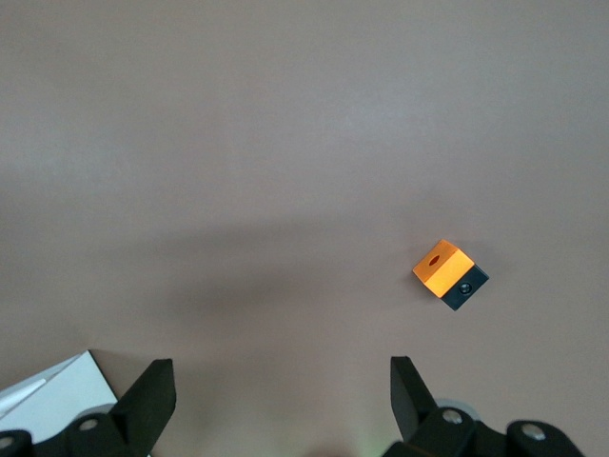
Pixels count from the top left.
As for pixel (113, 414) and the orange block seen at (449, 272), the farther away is the orange block seen at (449, 272).
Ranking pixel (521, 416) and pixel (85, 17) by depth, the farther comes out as pixel (521, 416).
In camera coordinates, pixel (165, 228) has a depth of 614 millimetres.
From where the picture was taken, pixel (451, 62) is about 549 millimetres away.
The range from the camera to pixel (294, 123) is 575 millimetres.
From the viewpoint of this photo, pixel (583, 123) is 556 millimetres away.
